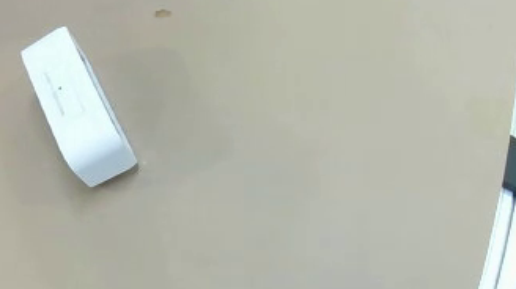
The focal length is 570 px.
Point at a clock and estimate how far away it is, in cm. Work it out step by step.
Pixel: (79, 106)
Edge pixels: (47, 123), (105, 95)
Span in pixels = √((105 − 47)² + (123 − 95)²) = 64 px
Actual span ≈ 5.2 cm
Distance from the camera = focal length × actual span / span in pixels = 570 × 5.2 / 64 = 46.3 cm
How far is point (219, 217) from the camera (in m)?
0.479
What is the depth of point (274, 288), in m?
0.453
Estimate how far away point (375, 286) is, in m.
0.442
